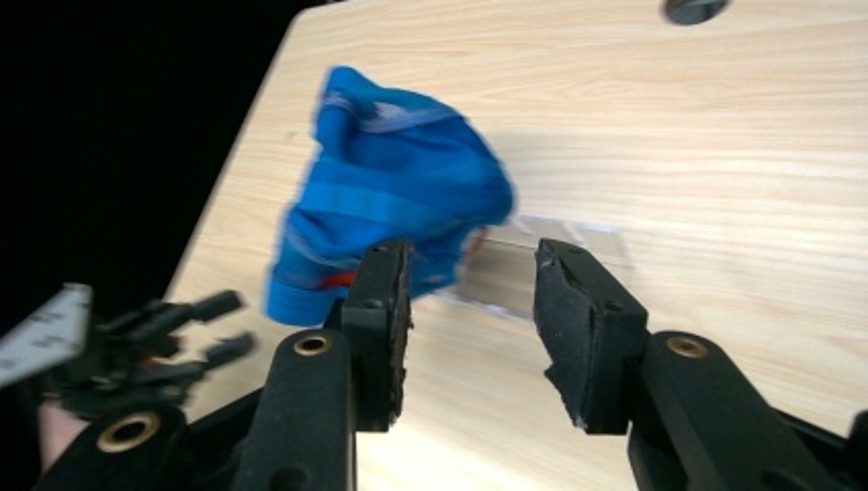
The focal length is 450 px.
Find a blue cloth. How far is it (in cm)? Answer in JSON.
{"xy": [396, 211], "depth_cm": 20.8}
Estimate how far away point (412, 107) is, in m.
0.250
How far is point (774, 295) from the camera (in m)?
0.270
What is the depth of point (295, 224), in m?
0.212
